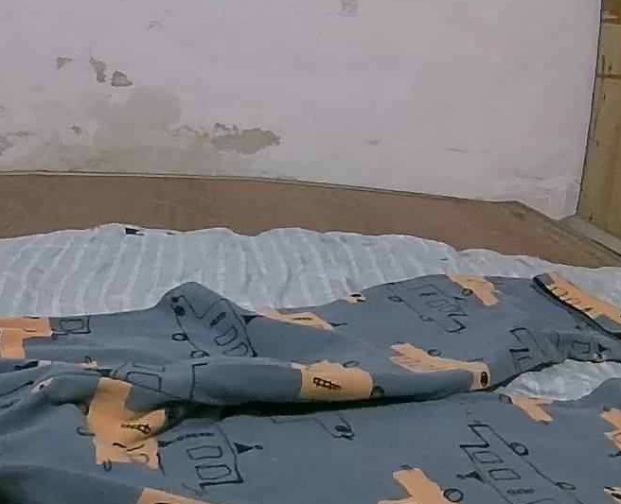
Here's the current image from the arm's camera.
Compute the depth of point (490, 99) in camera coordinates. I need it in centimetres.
Point (490, 99) sits about 158.0 centimetres away.
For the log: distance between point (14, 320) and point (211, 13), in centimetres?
The distance is about 115.6 centimetres.
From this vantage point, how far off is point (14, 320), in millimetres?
435 millimetres.
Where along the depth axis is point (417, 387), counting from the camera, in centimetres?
Approximately 38.7 centimetres.
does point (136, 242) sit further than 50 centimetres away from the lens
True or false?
True.
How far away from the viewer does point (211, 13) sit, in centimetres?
Roughly 144.6 centimetres.
